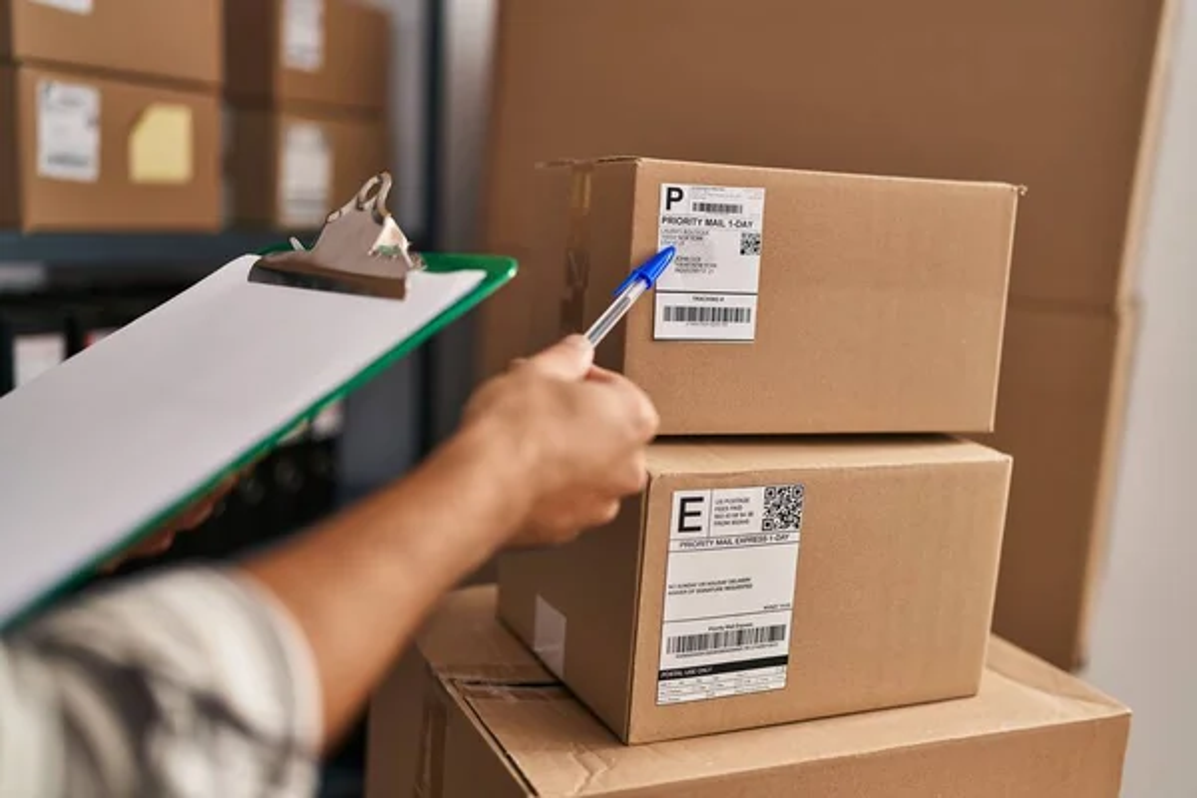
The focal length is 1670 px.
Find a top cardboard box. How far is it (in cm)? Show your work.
Pixel: (785, 294)
Edge pixels: (529, 258), (1000, 322)
Size in pixels = √((1000 - 529)² + (322 - 258)²) = 475 px
Actual size ≈ 33.0 cm
Distance from the camera = focal length × actual size / size in pixels = 1670 × 33.0 / 475 = 116.0 cm
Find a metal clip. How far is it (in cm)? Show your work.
Pixel: (350, 252)
Edge pixels: (254, 282), (403, 234)
Size in pixels = √((403 - 254)² + (282 - 234)²) = 157 px
Actual size ≈ 9.4 cm
Distance from the camera = focal length × actual size / size in pixels = 1670 × 9.4 / 157 = 100.0 cm
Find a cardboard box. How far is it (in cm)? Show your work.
Pixel: (775, 585)
Edge pixels: (519, 633), (998, 541)
Size in pixels = √((998 - 519)² + (633 - 541)²) = 488 px
Actual size ≈ 33.4 cm
Distance from the camera = focal length × actual size / size in pixels = 1670 × 33.4 / 488 = 114.3 cm
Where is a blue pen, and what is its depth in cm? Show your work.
Pixel: (631, 294)
Edge pixels: (589, 340), (671, 248)
Size in pixels = √((671 - 589)² + (340 - 248)²) = 123 px
Actual size ≈ 8.0 cm
Distance from the camera = focal length × actual size / size in pixels = 1670 × 8.0 / 123 = 108.6 cm
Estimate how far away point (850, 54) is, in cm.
138.4
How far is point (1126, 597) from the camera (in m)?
1.438
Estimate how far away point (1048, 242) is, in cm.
135.5
